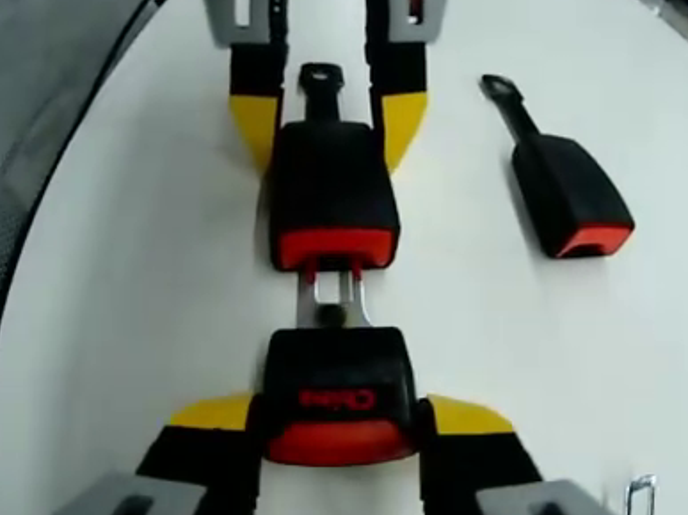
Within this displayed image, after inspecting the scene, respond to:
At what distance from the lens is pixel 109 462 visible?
0.109 meters

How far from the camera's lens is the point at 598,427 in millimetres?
130

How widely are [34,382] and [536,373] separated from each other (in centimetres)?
21.9

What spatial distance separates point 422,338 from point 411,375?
0.032 m

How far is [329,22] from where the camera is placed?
27.1 cm

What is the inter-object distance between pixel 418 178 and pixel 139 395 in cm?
16.4

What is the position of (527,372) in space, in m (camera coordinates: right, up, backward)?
(0.078, -0.050, -0.142)

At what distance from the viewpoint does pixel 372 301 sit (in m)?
0.153

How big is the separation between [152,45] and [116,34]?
50 millimetres

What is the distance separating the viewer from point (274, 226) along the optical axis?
13.7cm

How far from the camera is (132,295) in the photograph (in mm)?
144

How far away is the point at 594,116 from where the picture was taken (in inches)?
9.59

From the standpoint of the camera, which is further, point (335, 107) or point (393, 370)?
point (335, 107)

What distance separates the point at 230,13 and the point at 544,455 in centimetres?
21.5

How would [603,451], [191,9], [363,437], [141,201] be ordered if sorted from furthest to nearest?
1. [191,9]
2. [141,201]
3. [603,451]
4. [363,437]

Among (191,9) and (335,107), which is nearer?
(335,107)

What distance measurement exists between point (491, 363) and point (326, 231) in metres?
0.087

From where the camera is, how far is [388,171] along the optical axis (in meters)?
0.153

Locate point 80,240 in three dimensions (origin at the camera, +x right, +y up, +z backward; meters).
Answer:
(-0.130, 0.006, -0.154)

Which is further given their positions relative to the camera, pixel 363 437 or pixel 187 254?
pixel 187 254

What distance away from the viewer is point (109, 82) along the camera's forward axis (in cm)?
21.8

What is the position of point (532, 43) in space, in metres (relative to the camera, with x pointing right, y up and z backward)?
(0.192, 0.209, -0.297)

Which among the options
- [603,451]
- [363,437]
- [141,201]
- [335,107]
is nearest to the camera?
[363,437]
